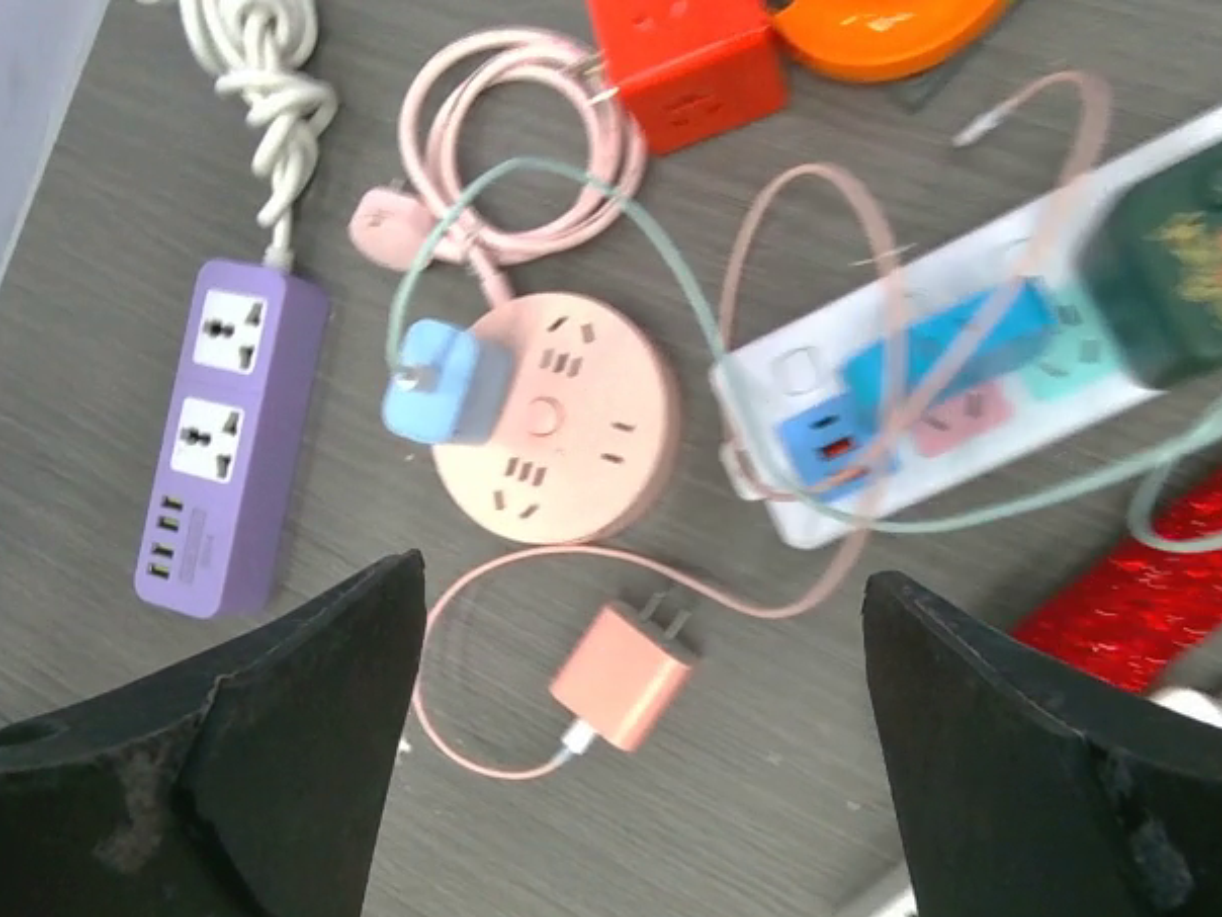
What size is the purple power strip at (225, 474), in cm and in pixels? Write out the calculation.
True span ≈ 15.8 cm
Endpoints: (195, 616), (270, 268)
Apparent span = √((270 − 195)² + (616 − 268)²) = 356 px
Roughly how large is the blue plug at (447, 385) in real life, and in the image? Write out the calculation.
True span ≈ 4.2 cm
Endpoints: (429, 444), (466, 330)
Apparent span = √((466 − 429)² + (444 − 330)²) = 120 px
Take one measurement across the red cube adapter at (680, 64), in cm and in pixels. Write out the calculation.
True span ≈ 6.2 cm
Endpoints: (606, 81), (776, 44)
Apparent span = √((776 − 606)² + (81 − 44)²) = 174 px
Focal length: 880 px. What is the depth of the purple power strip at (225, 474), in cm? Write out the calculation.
Depth = focal length × true span ÷ apparent span = 880 × 15.8 ÷ 356 = 39.1 cm
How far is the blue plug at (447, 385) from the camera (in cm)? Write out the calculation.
Depth = focal length × true span ÷ apparent span = 880 × 4.2 ÷ 120 = 30.8 cm
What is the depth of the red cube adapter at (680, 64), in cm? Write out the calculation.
Depth = focal length × true span ÷ apparent span = 880 × 6.2 ÷ 174 = 31.4 cm
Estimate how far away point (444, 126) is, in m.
0.39
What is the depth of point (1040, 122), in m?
0.33
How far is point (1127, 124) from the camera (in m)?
0.32
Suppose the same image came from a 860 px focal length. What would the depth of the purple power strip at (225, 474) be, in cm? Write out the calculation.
Depth = focal length × true span ÷ apparent span = 860 × 15.8 ÷ 356 = 38.2 cm
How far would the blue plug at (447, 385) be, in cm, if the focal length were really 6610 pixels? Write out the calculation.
Depth = focal length × true span ÷ apparent span = 6610 × 4.2 ÷ 120 = 231.3 cm
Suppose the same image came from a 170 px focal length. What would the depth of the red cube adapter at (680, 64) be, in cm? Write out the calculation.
Depth = focal length × true span ÷ apparent span = 170 × 6.2 ÷ 174 = 6.1 cm
